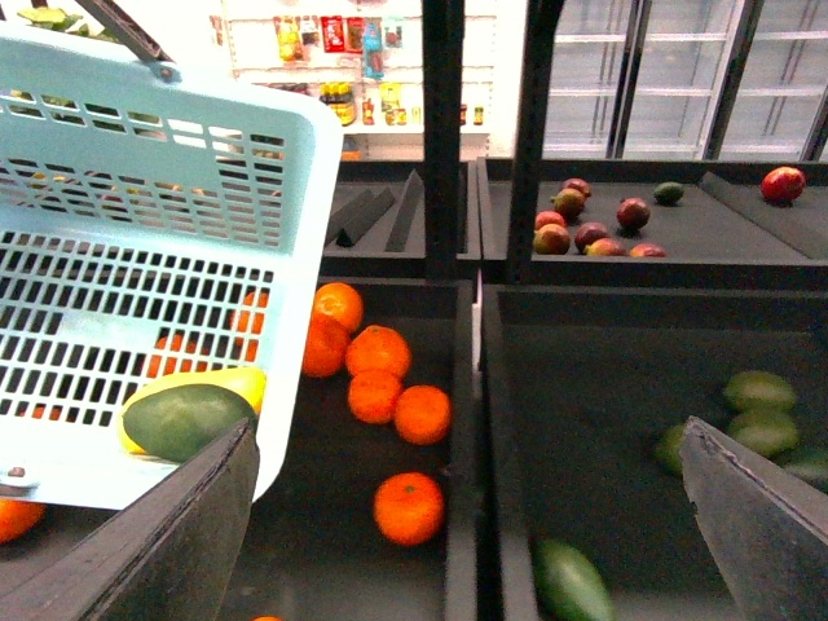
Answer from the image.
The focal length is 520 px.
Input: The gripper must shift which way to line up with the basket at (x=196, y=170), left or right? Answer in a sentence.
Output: The basket at (x=196, y=170) lies to the gripper's left.
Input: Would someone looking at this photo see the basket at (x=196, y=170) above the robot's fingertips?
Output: Yes.
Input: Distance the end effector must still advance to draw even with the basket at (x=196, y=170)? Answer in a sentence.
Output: The along-axis distance from the fingertips to the basket at (x=196, y=170) works out to 0.353 m.
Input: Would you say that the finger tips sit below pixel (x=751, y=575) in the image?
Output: No.
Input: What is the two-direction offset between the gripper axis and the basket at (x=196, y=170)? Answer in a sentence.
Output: To line the gripper up with the basket at (x=196, y=170) in its own frame, it should move 0.191 m to the left and 0.038 m down.
